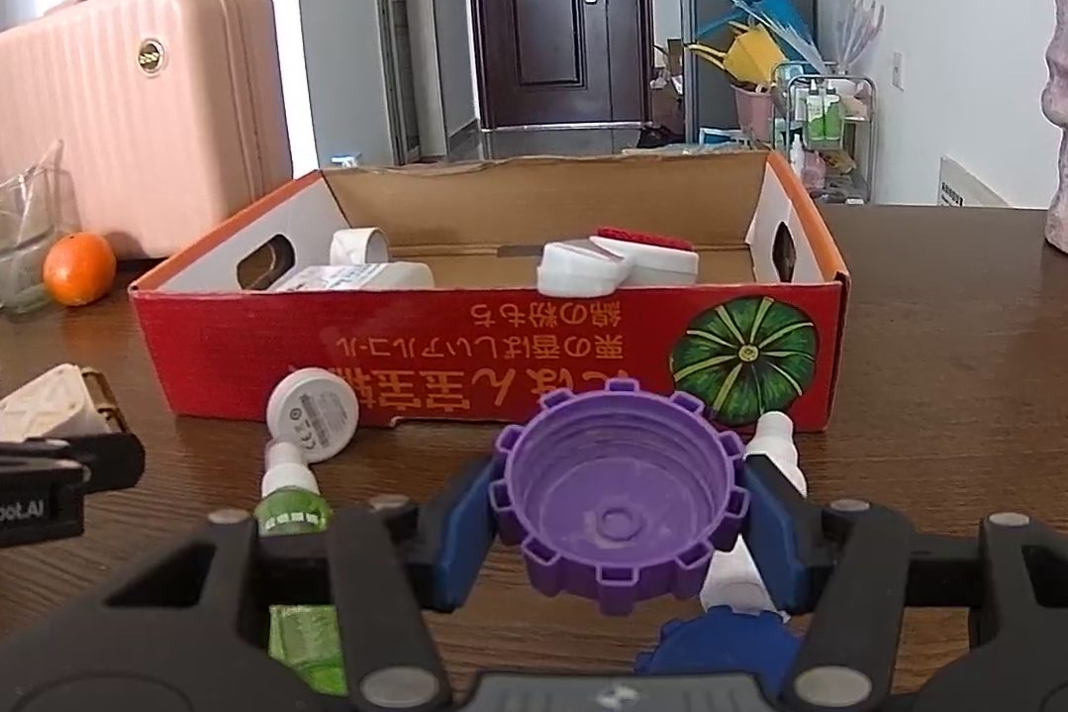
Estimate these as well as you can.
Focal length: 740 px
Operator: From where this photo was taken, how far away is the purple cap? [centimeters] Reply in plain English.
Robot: The camera depth at the purple cap is 14.0 cm.
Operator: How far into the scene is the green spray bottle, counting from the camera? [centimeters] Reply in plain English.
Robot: The distance from the camera to the green spray bottle comes out to 17.4 cm.
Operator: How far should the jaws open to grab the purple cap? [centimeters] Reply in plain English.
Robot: Edge to edge, the purple cap spans 4.4 cm.
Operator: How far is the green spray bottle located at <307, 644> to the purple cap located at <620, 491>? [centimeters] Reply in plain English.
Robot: In the real scene, the green spray bottle located at <307, 644> and the purple cap located at <620, 491> are separated by 10.9 cm, point to point.
